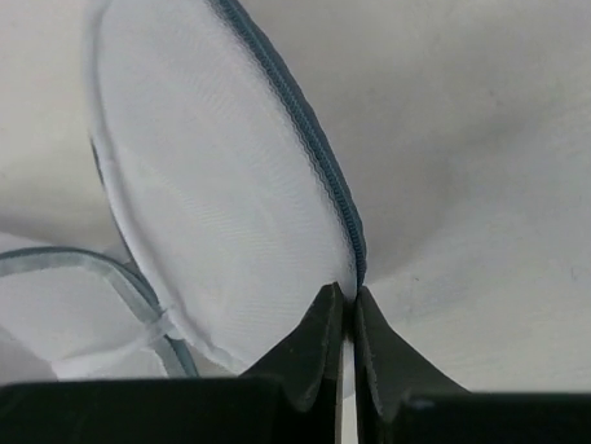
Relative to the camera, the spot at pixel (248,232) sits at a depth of 192 mm.
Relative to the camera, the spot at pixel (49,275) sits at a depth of 280 mm.
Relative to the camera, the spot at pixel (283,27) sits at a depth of 192 mm.
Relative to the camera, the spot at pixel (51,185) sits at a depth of 278 mm.
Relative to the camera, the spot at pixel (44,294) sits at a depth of 288 mm.
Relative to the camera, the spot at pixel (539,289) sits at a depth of 195 mm.
